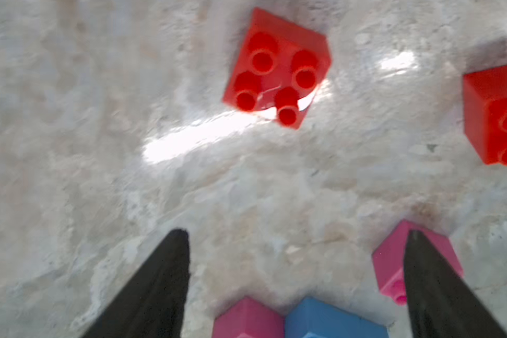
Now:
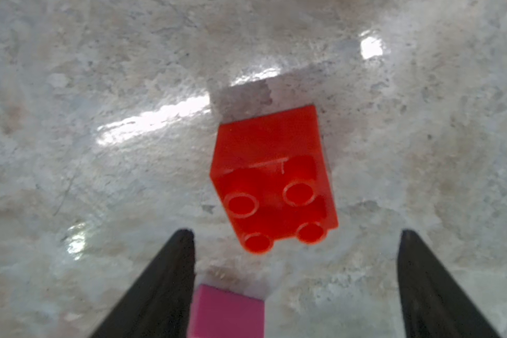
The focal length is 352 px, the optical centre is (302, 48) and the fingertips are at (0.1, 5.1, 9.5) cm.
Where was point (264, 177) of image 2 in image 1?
out of view
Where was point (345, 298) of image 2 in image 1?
out of view
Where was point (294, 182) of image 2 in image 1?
out of view
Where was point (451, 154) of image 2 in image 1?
out of view
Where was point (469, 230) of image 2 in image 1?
out of view
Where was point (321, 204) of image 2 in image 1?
out of view
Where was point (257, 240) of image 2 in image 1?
out of view
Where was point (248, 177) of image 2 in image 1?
out of view
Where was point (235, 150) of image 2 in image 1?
[492, 86]
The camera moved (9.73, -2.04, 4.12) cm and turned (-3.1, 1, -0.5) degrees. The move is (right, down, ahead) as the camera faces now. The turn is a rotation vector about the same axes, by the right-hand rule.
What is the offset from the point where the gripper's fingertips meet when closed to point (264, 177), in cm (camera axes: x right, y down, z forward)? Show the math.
Same point in image 1: out of view, so can't triangulate
Estimated depth ≈ 9.9 cm
Right of the camera ≈ -1.1 cm
Down from the camera ≈ 3.4 cm
Offset = (right, down, depth) − fingertips = (-1.1, 3.4, 9.9) − (0.1, 5.1, 9.5) = (-1.2, -1.7, 0.4) cm
Between the fingers? maybe
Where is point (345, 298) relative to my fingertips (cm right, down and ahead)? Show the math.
Same point in image 1: out of view, so can't triangulate
Estimated depth ≈ 16.3 cm
Right of the camera ≈ 2.0 cm
Down from the camera ≈ 10.8 cm
Offset = (right, down, depth) − fingertips = (2.0, 10.8, 16.3) − (0.1, 5.1, 9.5) = (1.9, 5.7, 6.8) cm
Between the fingers? no
